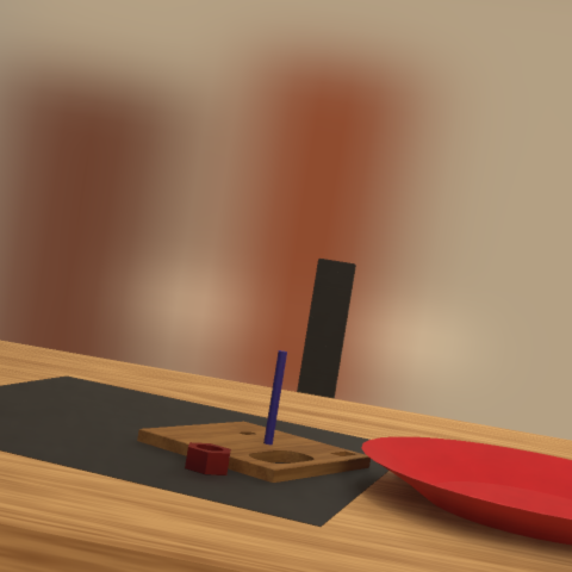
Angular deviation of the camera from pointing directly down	88 degrees
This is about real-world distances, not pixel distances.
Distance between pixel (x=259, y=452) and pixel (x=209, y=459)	6 centimeters
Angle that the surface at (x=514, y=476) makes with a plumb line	69 degrees
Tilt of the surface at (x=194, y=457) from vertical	1 degree
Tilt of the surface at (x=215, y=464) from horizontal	90 degrees
